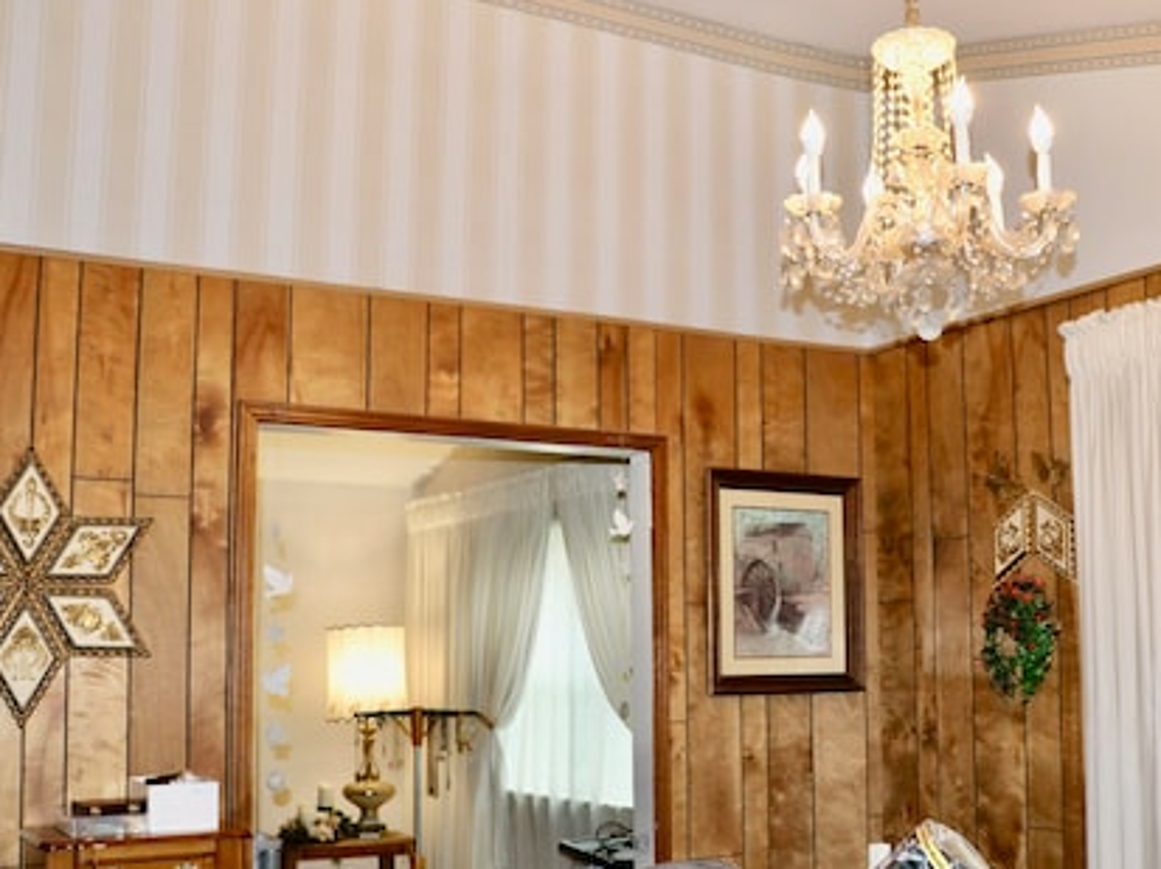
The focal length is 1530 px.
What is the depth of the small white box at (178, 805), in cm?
414.1
